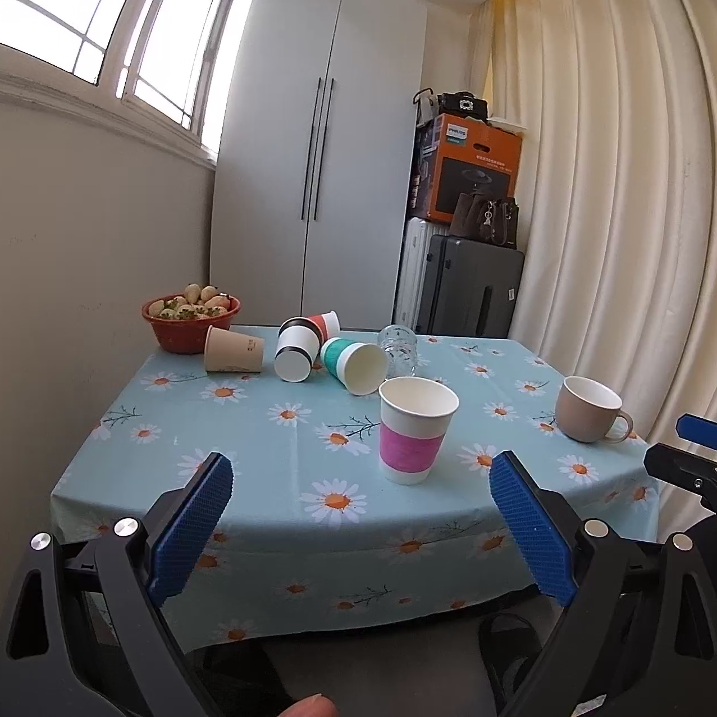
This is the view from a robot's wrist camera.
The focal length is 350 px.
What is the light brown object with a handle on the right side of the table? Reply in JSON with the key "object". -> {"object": "mug"}
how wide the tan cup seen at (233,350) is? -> 0.06 m
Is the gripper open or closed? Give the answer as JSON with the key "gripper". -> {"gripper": "open"}
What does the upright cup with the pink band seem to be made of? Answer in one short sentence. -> It seems to be made of paper.
